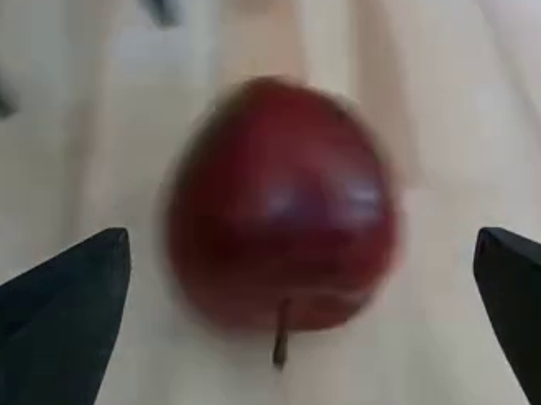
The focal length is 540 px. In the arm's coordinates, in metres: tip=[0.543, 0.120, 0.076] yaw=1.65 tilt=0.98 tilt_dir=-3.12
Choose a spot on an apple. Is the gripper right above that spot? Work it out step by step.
Apple: at (283, 209)
Spot straight below the gripper: (291, 326)
Gap right in the picture ≈ -0.005 m
Gap up in the picture ≈ 0.019 m
Picture right, in the arm's axes = (cos(yaw), sin(yaw)) = (cos(1.65), sin(1.65)) = (-0.079, 0.997)
Picture up, in the arm's axes = (-sin(yaw), cos(yaw)) = (-0.997, -0.079)
Move = gap right × picture right + gap up × picture up = -0.005 × (-0.079, 0.997) + 0.019 × (-0.997, -0.079) = (-0.019, -0.006) m
Target = tip + move = (0.543, 0.120) + (-0.019, -0.006) = (0.524, 0.114) m
Distance to move = √((-0.019)² + (-0.006)²) = 0.01992 m
Lined up (within 0.02 m)? 0.01992 < 0.02, so yes
